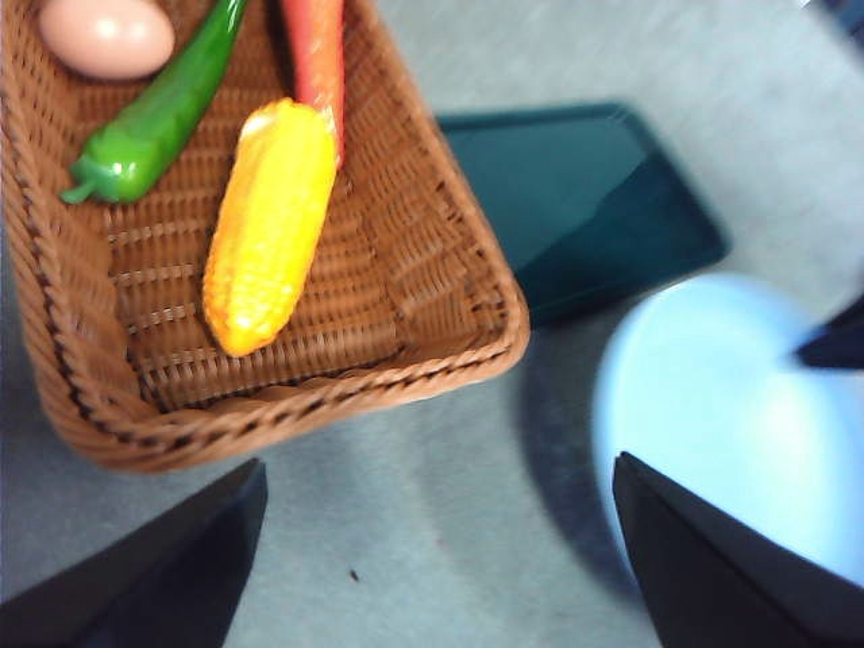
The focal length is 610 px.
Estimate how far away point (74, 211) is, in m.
0.255
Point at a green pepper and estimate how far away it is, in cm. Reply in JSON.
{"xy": [154, 115], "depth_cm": 28.7}
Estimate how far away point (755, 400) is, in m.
0.394
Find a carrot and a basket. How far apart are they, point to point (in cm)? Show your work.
Carrot: at (317, 60), depth ≈ 33.8 cm
Basket: at (446, 292), depth ≈ 31.0 cm
Offset in the image plane ≈ 14.7 cm
Depth offset = 33.8 - 31.0 = 2.8 cm
Total distance = sqrt(offset in the image plane^2 + depth offset^2) = sqrt(14.7^2 + 2.8^2) = 15.0 cm
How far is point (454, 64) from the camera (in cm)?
46.8
